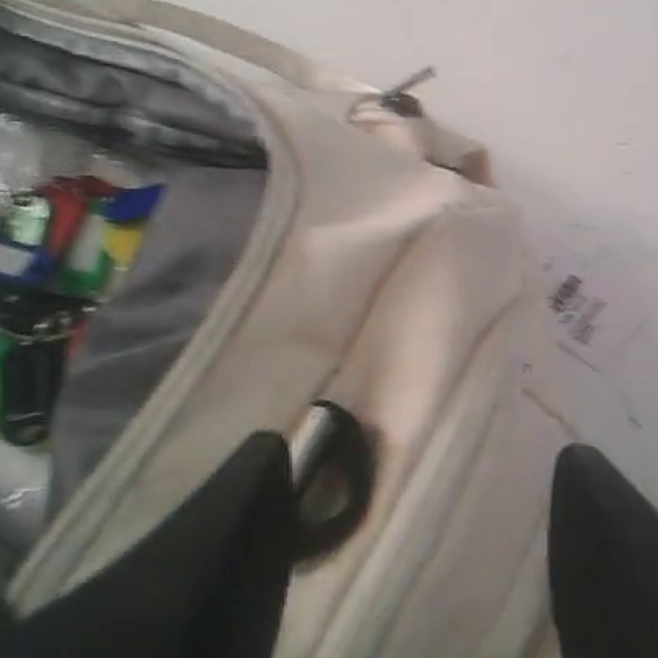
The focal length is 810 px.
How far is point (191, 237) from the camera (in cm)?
30.7
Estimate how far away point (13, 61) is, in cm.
39.8
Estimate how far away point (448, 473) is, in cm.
22.7
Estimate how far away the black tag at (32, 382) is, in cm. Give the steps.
Physical size ≈ 4.6 cm
Endpoints: (32, 343), (32, 443)
Size in the image = 443 - 343 = 100 px
Depth = focal length × physical size / size in the image = 810 × 4.6 / 100 = 37.3 cm
